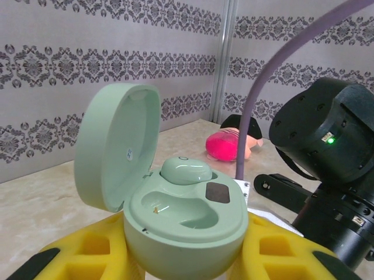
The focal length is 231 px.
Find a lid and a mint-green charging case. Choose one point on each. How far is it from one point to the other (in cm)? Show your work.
Lid: pixel (114, 146), depth ≈ 7.5 cm
Mint-green charging case: pixel (184, 216), depth ≈ 7.4 cm
Offset across the image ≈ 3.2 cm
Depth offset = 7.5 - 7.4 = 0.1 cm
Distance = sqrt(offset across the image^2 + depth offset^2) = sqrt(3.2^2 + 0.1^2) = 3.2 cm
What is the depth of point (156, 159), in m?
0.555
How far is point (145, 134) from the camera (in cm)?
10.3
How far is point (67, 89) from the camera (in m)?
0.464
